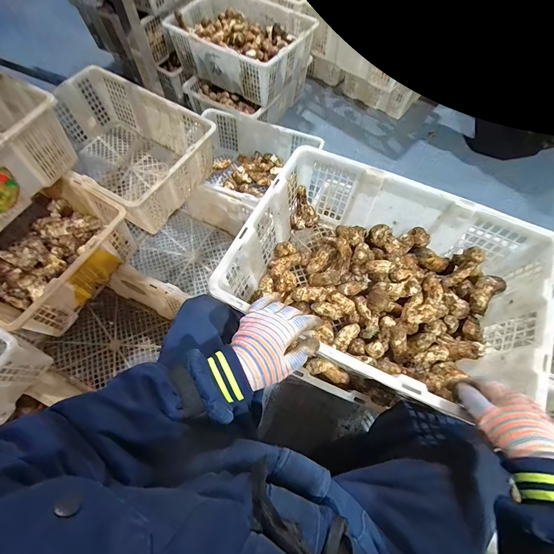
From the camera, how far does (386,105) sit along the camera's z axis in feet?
4.114

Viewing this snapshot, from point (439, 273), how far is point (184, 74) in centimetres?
117.2

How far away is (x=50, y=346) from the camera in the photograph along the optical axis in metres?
0.813

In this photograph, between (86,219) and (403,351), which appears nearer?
(403,351)

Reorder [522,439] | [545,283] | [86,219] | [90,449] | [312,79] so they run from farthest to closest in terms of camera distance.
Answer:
[312,79], [86,219], [545,283], [522,439], [90,449]

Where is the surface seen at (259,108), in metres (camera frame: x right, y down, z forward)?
(-0.061, -0.594, 1.050)

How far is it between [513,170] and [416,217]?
3.054 ft

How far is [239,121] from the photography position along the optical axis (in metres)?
1.068

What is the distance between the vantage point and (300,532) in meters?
0.253

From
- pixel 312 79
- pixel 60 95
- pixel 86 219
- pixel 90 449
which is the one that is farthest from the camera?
pixel 312 79

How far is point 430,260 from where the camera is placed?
1.876 feet

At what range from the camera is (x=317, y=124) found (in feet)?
4.129

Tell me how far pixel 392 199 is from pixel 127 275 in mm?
683

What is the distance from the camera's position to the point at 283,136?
3.388 feet

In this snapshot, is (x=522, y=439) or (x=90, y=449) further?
(x=522, y=439)

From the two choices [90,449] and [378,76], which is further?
[378,76]

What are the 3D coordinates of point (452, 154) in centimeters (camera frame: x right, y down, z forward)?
(71.1, -49.6, 121.0)

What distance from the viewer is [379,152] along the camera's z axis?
1.157 meters

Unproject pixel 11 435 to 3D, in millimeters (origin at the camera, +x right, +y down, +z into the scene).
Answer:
(-237, 142, 249)

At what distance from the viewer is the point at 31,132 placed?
570 mm

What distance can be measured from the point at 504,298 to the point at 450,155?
3.010ft

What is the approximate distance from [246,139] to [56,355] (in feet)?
3.099

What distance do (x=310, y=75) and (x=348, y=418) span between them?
1.407m
